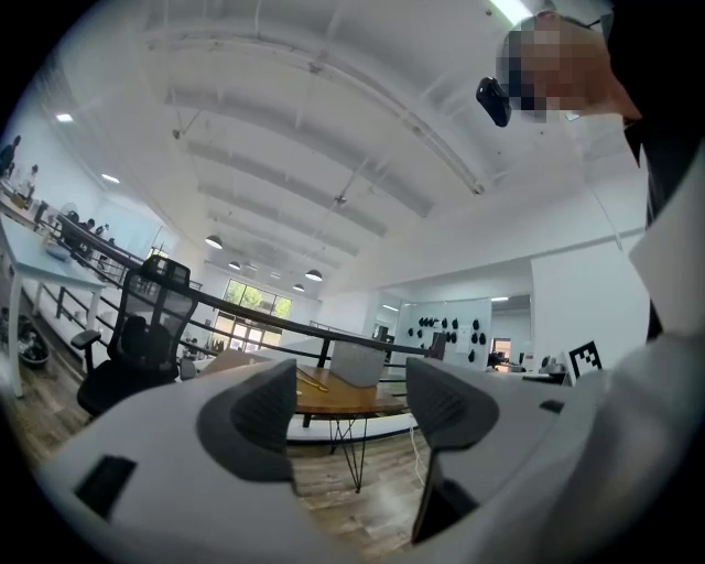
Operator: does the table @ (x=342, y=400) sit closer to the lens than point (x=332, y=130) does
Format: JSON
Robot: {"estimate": true}
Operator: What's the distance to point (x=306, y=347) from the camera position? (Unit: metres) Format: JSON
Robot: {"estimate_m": 2.568}
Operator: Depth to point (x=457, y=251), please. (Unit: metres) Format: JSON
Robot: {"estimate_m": 2.279}
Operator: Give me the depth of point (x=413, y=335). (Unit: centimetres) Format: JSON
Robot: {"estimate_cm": 474.6}
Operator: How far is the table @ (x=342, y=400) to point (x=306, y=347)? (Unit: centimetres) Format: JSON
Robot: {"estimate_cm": 208.4}
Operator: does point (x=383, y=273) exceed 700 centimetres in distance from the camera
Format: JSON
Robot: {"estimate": false}
